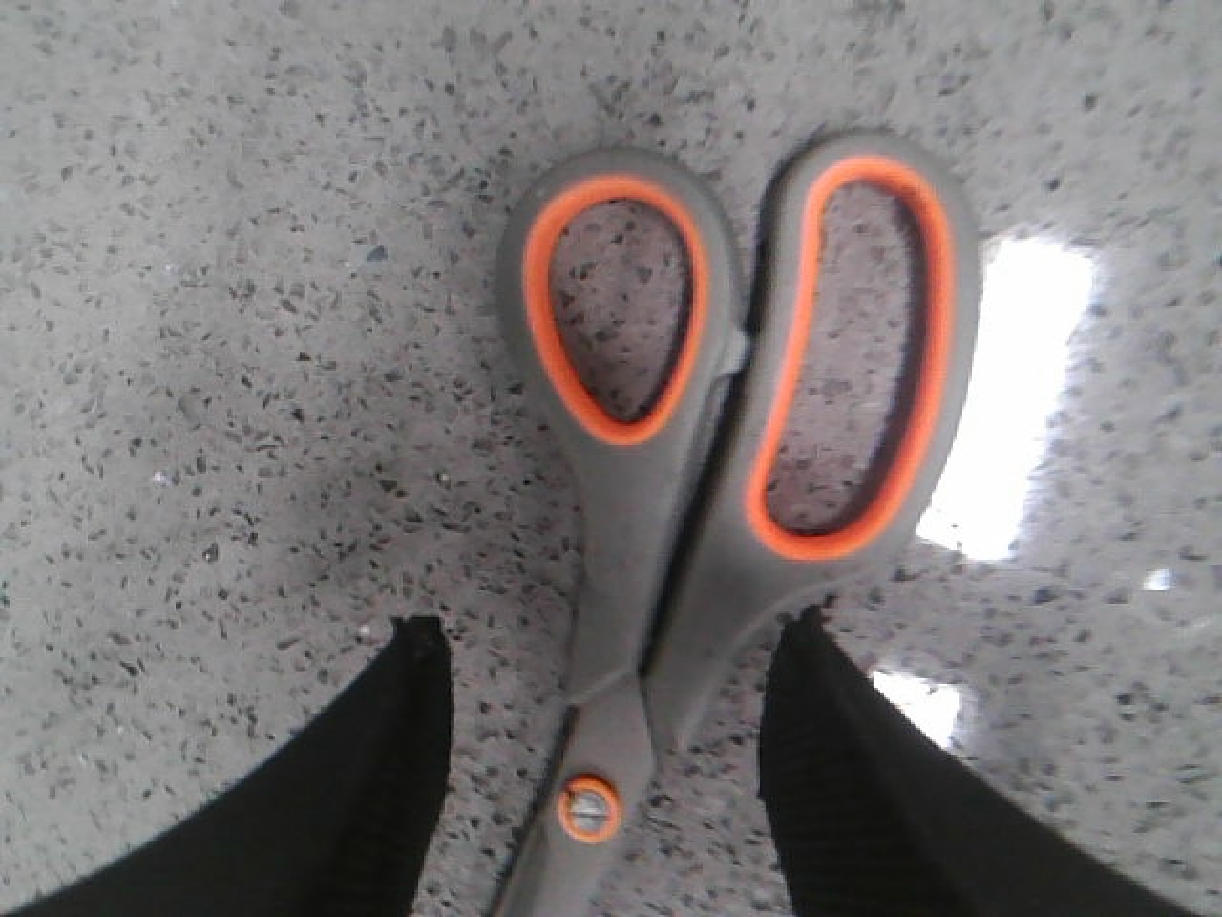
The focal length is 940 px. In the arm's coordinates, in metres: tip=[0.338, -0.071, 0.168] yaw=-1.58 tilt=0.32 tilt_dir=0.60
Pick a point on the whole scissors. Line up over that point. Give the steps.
Whole scissors: at (652, 650)
Where the gripper would land: (652, 590)
Offset right in the image ≈ 0.000 m
Offset up in the image ≈ -0.010 m
Image right, in the arm's axes = (cos(yaw), sin(yaw)) = (cos(-1.58), sin(-1.58)) = (-0.009, -1.000)
Image up, in the arm's axes = (-sin(yaw), cos(yaw)) = (1.000, -0.009)
Move = offset right × image right + offset up × image up = 0.000 × (-0.009, -1.000) + (-0.010) × (1.000, -0.009) = (-0.010, 0.000) m
Goal = tip + move = (0.338, -0.071) + (-0.010, 0.000) = (0.328, -0.071) m
Length of the move = √((-0.010)² + 0.000²) = 0.010 m
Lined up already (within 0.02 m)? 0.010 < 0.02, so yes
